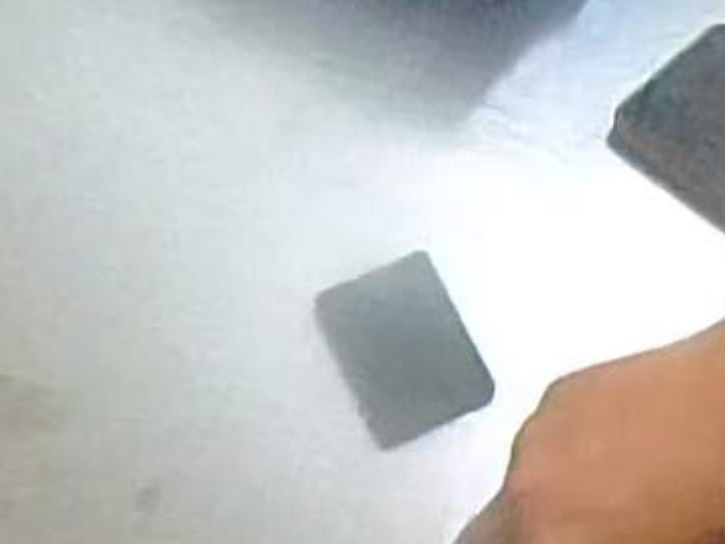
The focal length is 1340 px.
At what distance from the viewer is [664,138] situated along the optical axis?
23.75 inches

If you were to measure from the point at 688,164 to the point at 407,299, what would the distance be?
0.475ft

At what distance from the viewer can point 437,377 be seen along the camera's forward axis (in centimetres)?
55.5

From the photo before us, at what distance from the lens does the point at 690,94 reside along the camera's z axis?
605mm

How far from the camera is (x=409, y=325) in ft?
1.852

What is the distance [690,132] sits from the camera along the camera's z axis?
0.601 meters

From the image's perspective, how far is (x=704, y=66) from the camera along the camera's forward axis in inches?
24.15

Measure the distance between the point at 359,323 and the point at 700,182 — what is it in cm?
16.8

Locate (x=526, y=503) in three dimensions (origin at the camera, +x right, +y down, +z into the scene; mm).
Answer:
(51, 72, 411)

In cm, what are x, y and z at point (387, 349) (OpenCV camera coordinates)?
(1.1, 3.3, 56.3)

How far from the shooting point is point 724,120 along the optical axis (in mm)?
602

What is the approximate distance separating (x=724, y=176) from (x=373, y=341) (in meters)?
0.176

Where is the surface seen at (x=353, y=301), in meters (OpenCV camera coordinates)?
(-0.004, 0.013, 0.573)

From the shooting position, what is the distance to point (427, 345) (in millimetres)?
560

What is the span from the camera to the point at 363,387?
55.9 cm
